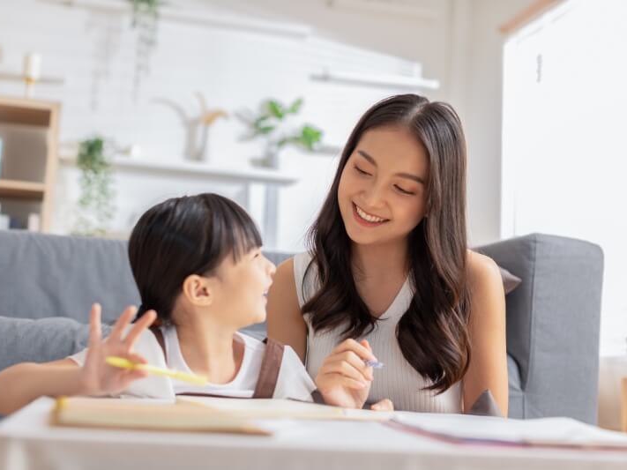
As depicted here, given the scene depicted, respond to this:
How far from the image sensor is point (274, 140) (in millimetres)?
4681

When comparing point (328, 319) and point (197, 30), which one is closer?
point (328, 319)

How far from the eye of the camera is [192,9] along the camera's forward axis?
15.4ft

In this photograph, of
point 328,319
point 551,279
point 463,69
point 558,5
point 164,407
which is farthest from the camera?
point 463,69

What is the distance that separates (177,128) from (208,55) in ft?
1.61

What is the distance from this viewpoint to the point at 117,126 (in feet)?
14.8

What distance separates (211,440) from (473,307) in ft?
3.50

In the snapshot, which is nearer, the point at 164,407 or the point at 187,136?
the point at 164,407

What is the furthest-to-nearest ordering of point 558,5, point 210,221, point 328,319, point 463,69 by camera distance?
point 463,69, point 558,5, point 328,319, point 210,221

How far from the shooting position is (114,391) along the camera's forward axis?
717 mm

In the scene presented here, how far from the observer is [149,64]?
4.58 metres

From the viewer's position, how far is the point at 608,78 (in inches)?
142

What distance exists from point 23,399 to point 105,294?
1276 mm

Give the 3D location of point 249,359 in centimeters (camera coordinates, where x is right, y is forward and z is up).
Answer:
(-9, 108, -17)

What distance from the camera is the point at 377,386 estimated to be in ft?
4.74

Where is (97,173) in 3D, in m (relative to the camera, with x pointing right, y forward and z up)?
(-1.19, 4.26, 0.34)

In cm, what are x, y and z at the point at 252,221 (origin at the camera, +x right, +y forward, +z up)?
(-8, 106, 2)

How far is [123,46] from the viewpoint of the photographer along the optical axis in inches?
179

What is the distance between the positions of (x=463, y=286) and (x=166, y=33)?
3.61m

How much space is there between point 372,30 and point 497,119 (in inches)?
41.4

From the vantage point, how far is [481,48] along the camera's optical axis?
192 inches

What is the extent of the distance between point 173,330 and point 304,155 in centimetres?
381
